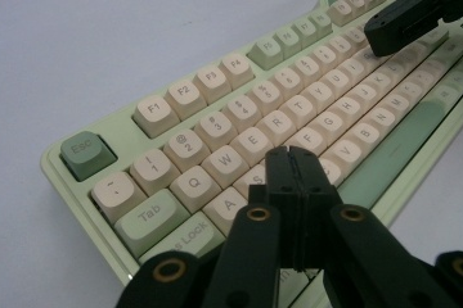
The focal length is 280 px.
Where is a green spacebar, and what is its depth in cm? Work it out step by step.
Position in the image: (363, 188)
Edges: (380, 143), (406, 164)
Size in pixels = sqrt((406 - 380)^2 + (164 - 143)^2) = 33 px
Physical size ≈ 1.8 cm
Depth = focal length * physical size / size in pixels = 280 * 1.8 / 33 = 15.3 cm
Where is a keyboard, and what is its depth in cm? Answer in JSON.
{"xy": [151, 173], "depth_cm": 12.7}
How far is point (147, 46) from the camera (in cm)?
23.3
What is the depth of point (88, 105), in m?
0.19
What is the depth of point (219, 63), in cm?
17.3
